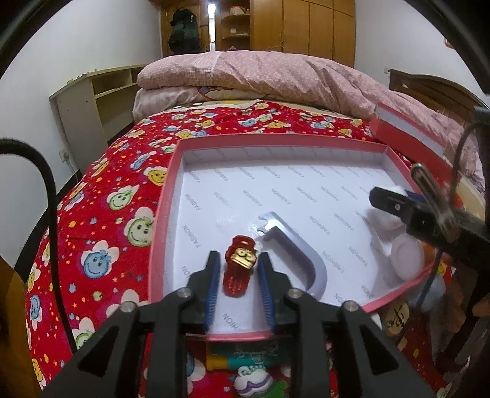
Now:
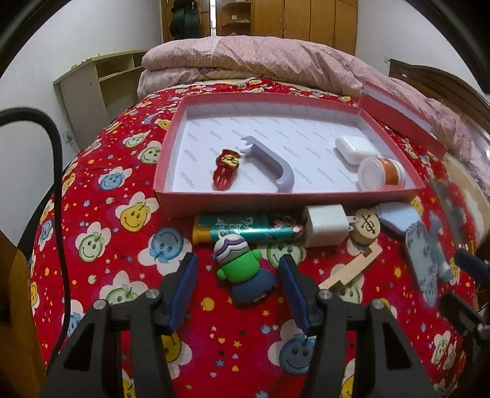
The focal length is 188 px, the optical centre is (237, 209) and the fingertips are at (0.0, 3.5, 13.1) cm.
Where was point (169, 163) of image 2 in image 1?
[166, 252]
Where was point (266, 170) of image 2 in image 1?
[291, 262]
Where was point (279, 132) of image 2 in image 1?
[302, 190]
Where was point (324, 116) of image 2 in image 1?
[349, 158]
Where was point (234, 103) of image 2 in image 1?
[244, 148]
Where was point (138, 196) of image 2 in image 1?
[130, 294]
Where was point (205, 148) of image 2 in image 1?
[210, 224]
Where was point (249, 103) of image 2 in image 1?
[262, 148]
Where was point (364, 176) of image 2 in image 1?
[400, 255]
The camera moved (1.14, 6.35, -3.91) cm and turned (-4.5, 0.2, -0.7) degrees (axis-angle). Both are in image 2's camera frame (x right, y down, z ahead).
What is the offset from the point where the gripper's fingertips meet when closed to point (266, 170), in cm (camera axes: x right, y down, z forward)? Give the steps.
Match in image 1: (291, 262)
Lens distortion: small
Without the rotation = (291, 262) rotated by (4.5, -0.2, 0.7) degrees = (289, 247)
Shift in y = 247 - 170 = 77 px
Pixels from centre = 247 - 209 = 38 px
Depth = (focal length * move down - pixels from centre * move ahead) / shift = (188 * 6.35 - 38 * (-3.91)) / 77 = (1193.8 - (-148.58)) / 77 = 1342.38 / 77 = 17.4 cm
Right of the camera = (x - centre x) * depth / focal length = (266 - 237) * 17.4 / 188 = 2.7 cm
Down from the camera = (y - centre y) * depth / focal length = (170 - 209) * 17.4 / 188 = -3.6 cm
Offset = (right, down, depth) - fingertips = (2.7, -3.6, 17.4) - (0.0, 3.5, 13.1) = (2.7, -7.1, 4.3) cm
Is that point where the fingertips would close? no
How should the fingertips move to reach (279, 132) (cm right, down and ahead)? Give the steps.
Match in image 1: (302, 190)
Lens distortion: too large to triangulate
Depth ~ 21.1 cm
Right of the camera ~ 5.1 cm
Down from the camera ~ -9.4 cm
Offset = (right, down, depth) - fingertips = (5.1, -9.4, 21.1) - (0.0, 3.5, 13.1) = (5.1, -12.9, 8.0) cm
Is that point where the fingertips would close? no
